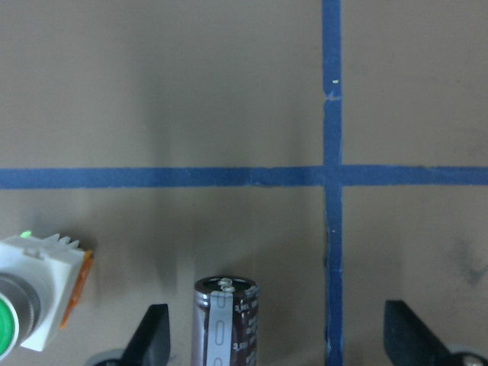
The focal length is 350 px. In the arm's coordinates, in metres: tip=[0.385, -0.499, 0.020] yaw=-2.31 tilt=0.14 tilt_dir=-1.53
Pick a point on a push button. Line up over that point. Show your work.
Push button: pixel (37, 297)
Where the gripper would land: (266, 296)
Gap right in the picture ~ -0.089 m
Gap up in the picture ~ 0.019 m
Picture right, in the arm's axes = (cos(yaw), sin(yaw)) = (cos(-2.31), sin(-2.31)) = (-0.674, -0.739)
Picture up, in the arm's axes = (-sin(yaw), cos(yaw)) = (0.739, -0.674)
Move = gap right * picture right + gap up * picture up = -0.089 * (-0.674, -0.739) + 0.019 * (0.739, -0.674) = (0.074, 0.053) m
Target = tip + move = (0.385, -0.499) + (0.074, 0.053) = (0.459, -0.446) m
Length of the move = sqrt(0.074**2 + 0.053**2) = 0.091 m
Lined up before moving (within 0.02 m)? 0.091 >= 0.02, so no
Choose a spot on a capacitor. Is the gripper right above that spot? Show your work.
Capacitor: pixel (226, 319)
Where the gripper would land: (266, 296)
Gap right in the picture ~ -0.021 m
Gap up in the picture ~ 0.001 m
Picture right, in the arm's axes = (cos(yaw), sin(yaw)) = (cos(-2.31), sin(-2.31)) = (-0.674, -0.739)
Picture up, in the arm's axes = (-sin(yaw), cos(yaw)) = (0.739, -0.674)
Move = gap right * picture right + gap up * picture up = -0.021 * (-0.674, -0.739) + 0.001 * (0.739, -0.674) = (0.015, 0.015) m
Target = tip + move = (0.385, -0.499) + (0.015, 0.015) = (0.400, -0.484) m
Length of the move = sqrt(0.015**2 + 0.015**2) = 0.021 m
Lined up (within 0.02 m)? 0.021 >= 0.02, so no
